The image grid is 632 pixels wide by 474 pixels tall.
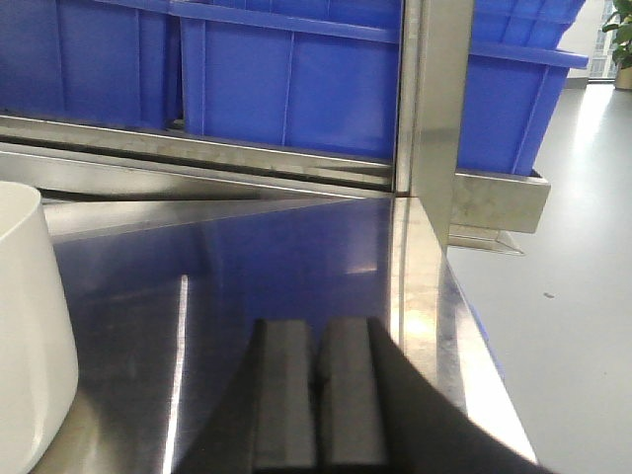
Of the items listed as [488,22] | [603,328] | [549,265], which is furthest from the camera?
[549,265]

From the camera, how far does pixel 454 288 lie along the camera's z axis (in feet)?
1.34

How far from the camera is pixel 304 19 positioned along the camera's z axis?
20.40 inches

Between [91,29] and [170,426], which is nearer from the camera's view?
[170,426]

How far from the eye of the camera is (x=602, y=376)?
1494 mm

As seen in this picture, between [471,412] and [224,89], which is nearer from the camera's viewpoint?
[471,412]

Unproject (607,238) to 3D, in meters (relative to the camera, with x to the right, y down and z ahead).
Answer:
(1.406, 0.083, 2.377)

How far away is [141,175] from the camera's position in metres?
0.56

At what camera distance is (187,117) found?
0.57m

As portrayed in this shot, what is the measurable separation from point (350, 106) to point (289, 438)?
0.51m

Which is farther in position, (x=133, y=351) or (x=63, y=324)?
(x=133, y=351)

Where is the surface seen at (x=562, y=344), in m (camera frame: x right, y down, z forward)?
(0.803, 0.401, 1.607)

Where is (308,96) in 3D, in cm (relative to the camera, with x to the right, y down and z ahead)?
(-0.8, -14.4, 56.1)

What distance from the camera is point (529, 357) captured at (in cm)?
152.8

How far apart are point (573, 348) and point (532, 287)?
0.33 meters

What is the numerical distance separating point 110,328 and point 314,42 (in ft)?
1.20

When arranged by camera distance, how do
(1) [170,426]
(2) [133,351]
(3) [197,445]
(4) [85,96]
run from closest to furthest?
(3) [197,445]
(1) [170,426]
(2) [133,351]
(4) [85,96]

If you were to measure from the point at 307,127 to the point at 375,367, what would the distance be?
0.50m

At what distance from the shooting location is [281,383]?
0.09m

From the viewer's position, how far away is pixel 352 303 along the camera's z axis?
364mm

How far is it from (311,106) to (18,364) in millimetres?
433

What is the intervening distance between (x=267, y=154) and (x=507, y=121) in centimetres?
27.1

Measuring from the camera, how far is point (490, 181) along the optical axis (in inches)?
21.68
